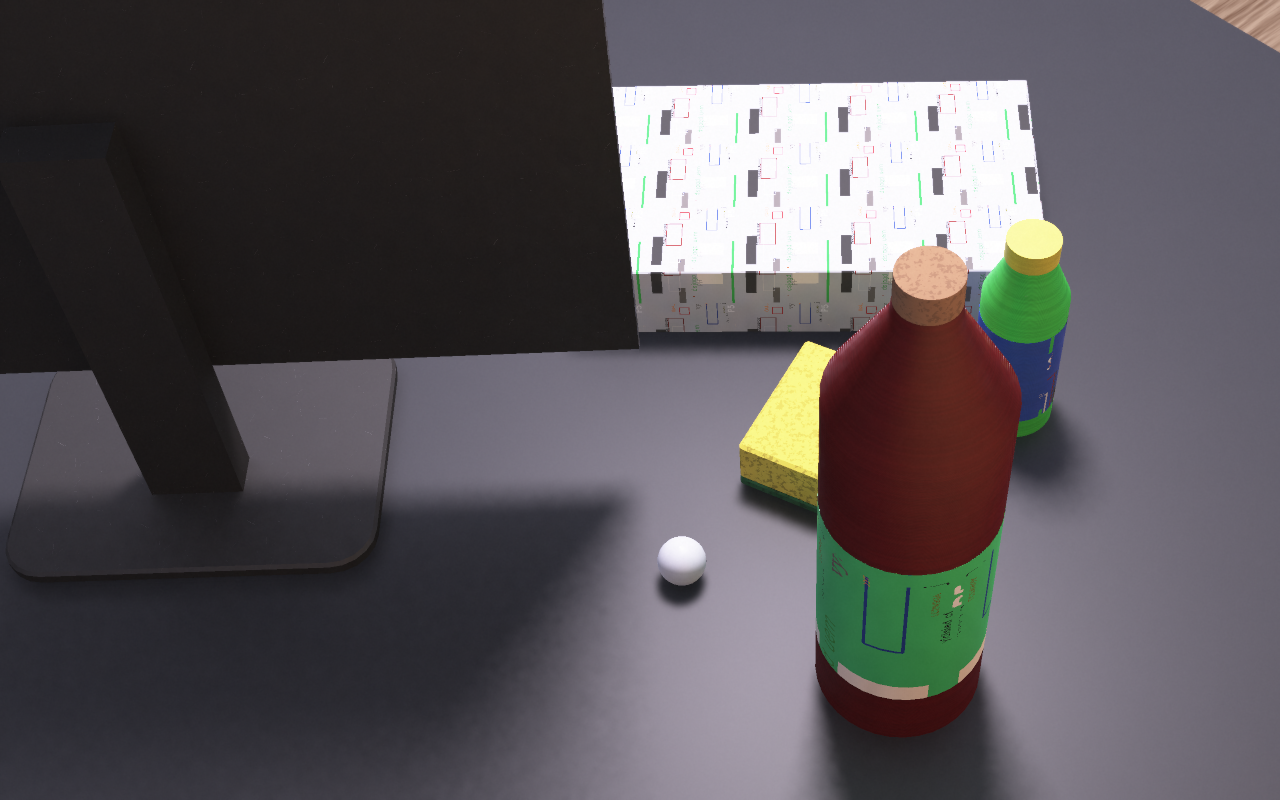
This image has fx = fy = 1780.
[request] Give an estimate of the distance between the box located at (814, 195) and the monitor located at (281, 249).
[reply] 350 millimetres
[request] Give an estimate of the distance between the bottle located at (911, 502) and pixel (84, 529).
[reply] 522 millimetres
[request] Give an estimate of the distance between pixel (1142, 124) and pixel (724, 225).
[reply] 319 millimetres
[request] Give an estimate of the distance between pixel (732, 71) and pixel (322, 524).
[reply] 462 millimetres
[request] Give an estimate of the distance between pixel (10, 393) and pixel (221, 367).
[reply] 138 millimetres
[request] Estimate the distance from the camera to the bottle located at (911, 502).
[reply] 769 millimetres
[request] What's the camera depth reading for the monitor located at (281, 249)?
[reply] 929 millimetres
